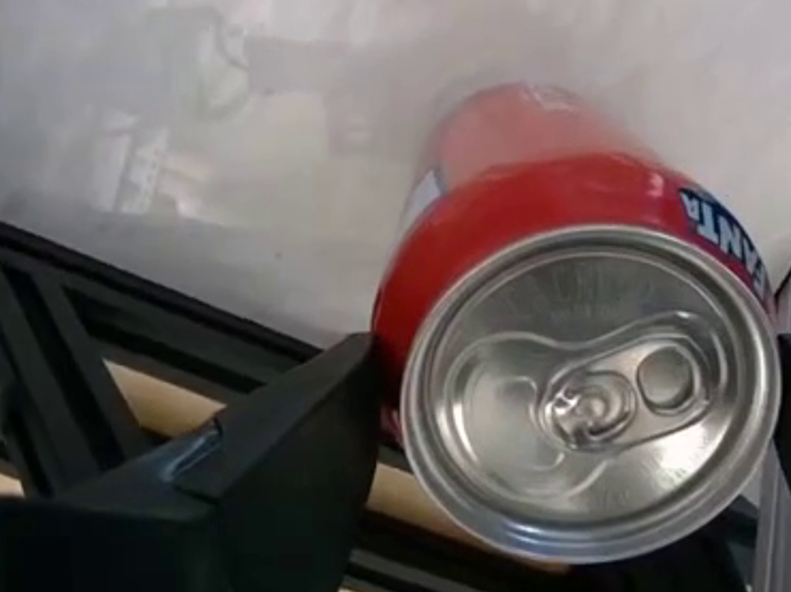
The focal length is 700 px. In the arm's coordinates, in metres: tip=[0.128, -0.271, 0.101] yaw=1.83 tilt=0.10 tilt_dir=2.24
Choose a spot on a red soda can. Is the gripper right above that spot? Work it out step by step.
Red soda can: pixel (580, 390)
Going straight down, the gripper lands at: (553, 364)
Error right in the picture ≈ 0.001 m
Error up in the picture ≈ 0.004 m
Picture right, in the arm's axes = (cos(yaw), sin(yaw)) = (cos(1.83), sin(1.83)) = (-0.256, 0.967)
Picture up, in the arm's axes = (-sin(yaw), cos(yaw)) = (-0.967, -0.256)
Move = error right * picture right + error up * picture up = 0.001 * (-0.256, 0.967) + 0.004 * (-0.967, -0.256) = (-0.004, 0.000) m
Target = tip + move = (0.128, -0.271) + (-0.004, 0.000) = (0.124, -0.271) m
Distance to move = sqrt((-0.004)^2 + 0.000^2) = 0.004 m
Lined up (within 0.02 m)? 0.004 < 0.02, so yes
